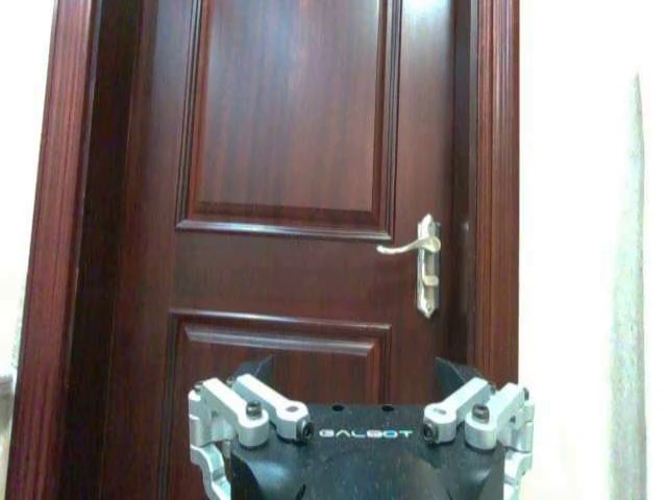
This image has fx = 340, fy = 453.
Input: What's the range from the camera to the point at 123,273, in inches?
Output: About 26.8 inches
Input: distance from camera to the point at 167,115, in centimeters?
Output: About 70.8 centimeters
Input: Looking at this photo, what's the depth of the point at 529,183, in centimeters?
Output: About 56.7 centimeters
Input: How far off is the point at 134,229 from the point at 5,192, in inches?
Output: About 8.0 inches
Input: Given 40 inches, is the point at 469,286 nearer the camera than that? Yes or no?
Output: Yes
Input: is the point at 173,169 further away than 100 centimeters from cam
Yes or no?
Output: No
